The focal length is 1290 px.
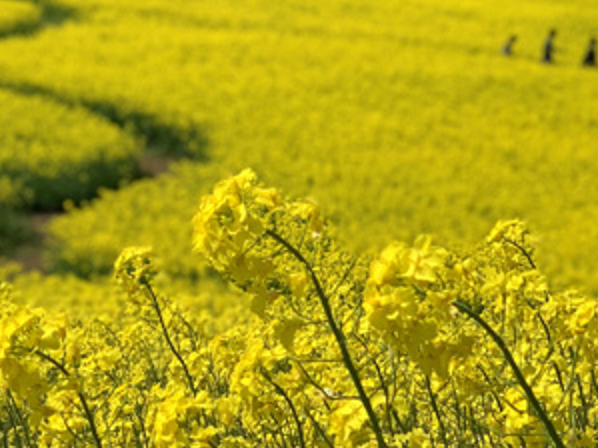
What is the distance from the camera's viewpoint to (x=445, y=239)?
15.5 meters

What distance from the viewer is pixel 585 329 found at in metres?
4.01

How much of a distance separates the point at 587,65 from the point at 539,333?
829 inches

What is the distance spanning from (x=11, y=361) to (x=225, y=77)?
68.0 ft

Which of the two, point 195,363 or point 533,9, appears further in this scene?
point 533,9

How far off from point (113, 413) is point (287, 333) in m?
2.64

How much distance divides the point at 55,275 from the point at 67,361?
39.5ft

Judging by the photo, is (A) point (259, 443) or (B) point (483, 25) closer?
(A) point (259, 443)

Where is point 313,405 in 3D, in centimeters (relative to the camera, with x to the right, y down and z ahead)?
(5, 67, 482)

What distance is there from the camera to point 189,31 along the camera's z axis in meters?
26.8

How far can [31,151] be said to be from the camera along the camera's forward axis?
19.0 meters

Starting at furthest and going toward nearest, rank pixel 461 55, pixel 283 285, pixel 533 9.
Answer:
1. pixel 533 9
2. pixel 461 55
3. pixel 283 285

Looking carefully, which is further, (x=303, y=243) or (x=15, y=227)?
(x=15, y=227)

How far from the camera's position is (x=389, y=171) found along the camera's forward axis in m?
19.0

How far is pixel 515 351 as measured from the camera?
214 inches

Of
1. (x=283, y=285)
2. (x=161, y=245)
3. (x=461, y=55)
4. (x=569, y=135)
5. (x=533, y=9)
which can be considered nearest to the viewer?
(x=283, y=285)

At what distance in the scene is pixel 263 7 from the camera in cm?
3077

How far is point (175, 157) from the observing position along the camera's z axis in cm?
2087

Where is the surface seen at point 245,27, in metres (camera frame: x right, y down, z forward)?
(-1.20, -4.29, 28.57)

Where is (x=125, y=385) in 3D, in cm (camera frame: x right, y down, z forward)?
(-81, 75, 595)

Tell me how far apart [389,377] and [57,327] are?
252 centimetres

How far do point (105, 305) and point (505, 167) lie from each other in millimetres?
8707

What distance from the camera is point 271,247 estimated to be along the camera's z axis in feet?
10.4
